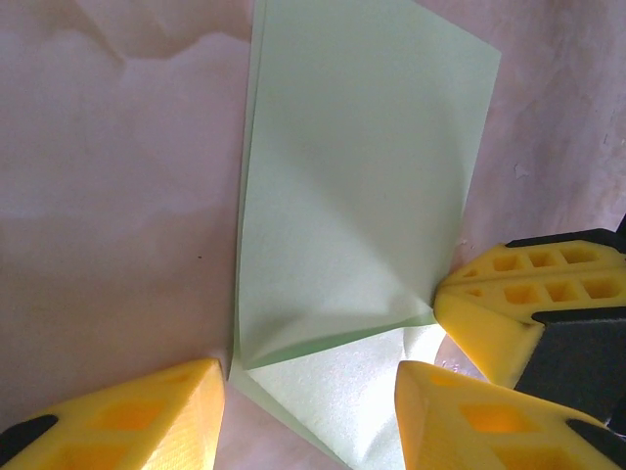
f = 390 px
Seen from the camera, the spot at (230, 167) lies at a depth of 0.084m.
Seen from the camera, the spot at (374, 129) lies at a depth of 0.108m.
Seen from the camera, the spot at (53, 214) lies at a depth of 0.065m.
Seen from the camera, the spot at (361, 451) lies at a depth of 0.150m.
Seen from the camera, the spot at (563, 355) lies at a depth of 0.120m.
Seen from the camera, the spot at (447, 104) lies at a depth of 0.127m.
